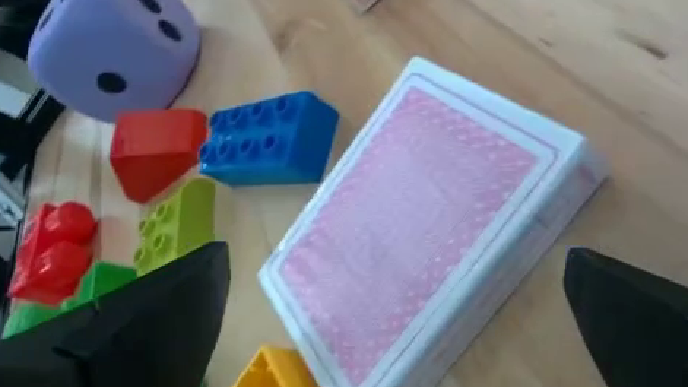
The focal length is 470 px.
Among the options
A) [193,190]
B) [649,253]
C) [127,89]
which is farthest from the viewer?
[127,89]

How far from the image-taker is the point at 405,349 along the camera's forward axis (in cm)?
11.6

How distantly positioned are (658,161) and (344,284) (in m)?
0.085

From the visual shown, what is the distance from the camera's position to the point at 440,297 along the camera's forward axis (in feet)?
0.369

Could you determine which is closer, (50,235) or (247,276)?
(247,276)

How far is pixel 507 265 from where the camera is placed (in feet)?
0.366

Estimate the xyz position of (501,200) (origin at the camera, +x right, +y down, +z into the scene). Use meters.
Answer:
(0.037, 0.002, 0.110)

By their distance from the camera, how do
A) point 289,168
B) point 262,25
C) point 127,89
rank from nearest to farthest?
1. point 289,168
2. point 262,25
3. point 127,89

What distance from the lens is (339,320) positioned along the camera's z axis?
0.437ft

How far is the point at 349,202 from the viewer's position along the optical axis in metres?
0.146

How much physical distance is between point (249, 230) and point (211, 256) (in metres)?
0.113

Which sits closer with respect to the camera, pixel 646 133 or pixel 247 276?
pixel 646 133

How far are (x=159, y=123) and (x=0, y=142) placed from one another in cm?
37.6

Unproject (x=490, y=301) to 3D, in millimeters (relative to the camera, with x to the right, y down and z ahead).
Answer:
(36, 27, 116)

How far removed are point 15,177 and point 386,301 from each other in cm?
57.1

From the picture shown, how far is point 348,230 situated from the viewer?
142mm

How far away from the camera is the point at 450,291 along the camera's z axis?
0.363ft

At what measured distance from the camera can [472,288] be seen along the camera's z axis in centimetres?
10.9

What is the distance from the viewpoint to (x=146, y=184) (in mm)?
277

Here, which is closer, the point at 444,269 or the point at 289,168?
the point at 444,269

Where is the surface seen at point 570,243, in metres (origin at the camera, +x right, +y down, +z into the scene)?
(0.056, 0.012, 0.116)

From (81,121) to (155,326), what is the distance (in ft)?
1.504

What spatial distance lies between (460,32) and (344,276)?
0.096m
